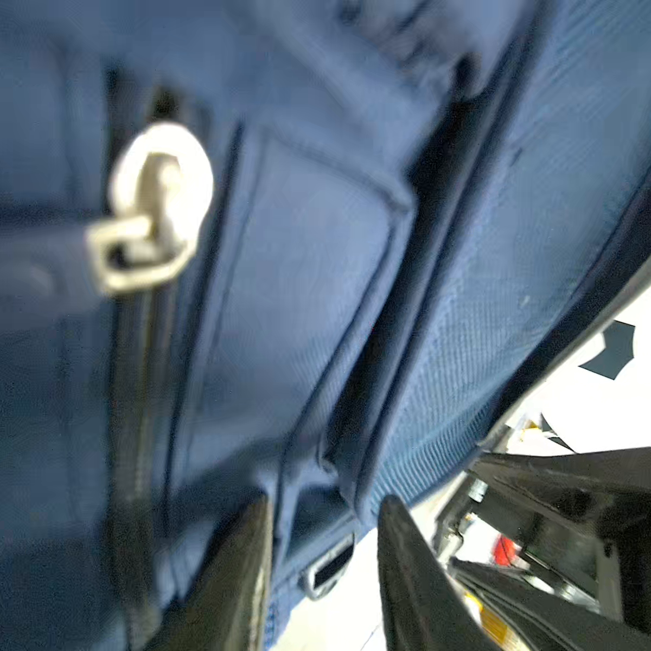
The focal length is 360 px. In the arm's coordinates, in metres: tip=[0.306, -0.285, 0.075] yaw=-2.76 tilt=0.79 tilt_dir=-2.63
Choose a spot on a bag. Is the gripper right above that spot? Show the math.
Bag: at (322, 253)
Where the gripper would land: (285, 496)
Offset right in the image ≈ 0.001 m
Offset up in the image ≈ 0.066 m
Image right, in the arm's axes = (cos(yaw), sin(yaw)) = (cos(-2.76), sin(-2.76)) = (-0.928, -0.372)
Image up, in the arm's axes = (-sin(yaw), cos(yaw)) = (0.372, -0.928)
Move = offset right · image right + offset up · image up = 0.001 · (-0.928, -0.372) + 0.066 · (0.372, -0.928) = (0.024, -0.062) m
Goal = tip + move = (0.306, -0.285) + (0.024, -0.062) = (0.330, -0.347) m
Distance to move = √(0.024² + (-0.062)²) = 0.066 m
Lined up (within 0.02 m)? 0.066 ≥ 0.02, so no
